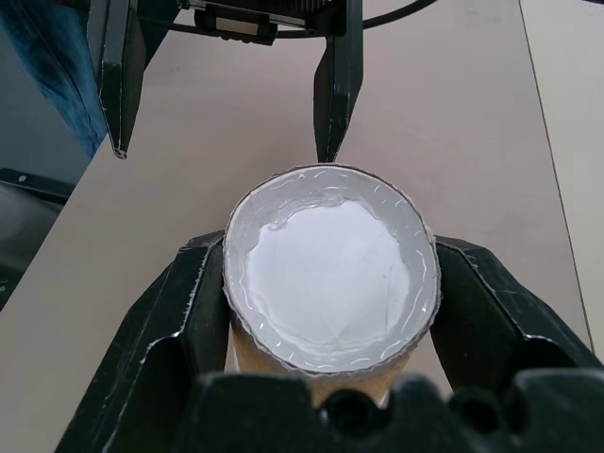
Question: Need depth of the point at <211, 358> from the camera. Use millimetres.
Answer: 79 millimetres

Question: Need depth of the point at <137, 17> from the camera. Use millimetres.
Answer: 137 millimetres

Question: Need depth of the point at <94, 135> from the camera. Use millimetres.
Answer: 764 millimetres

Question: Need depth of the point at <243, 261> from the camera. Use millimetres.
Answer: 87 millimetres

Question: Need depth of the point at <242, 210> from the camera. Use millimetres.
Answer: 92 millimetres

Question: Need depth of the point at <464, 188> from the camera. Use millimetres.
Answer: 316 millimetres

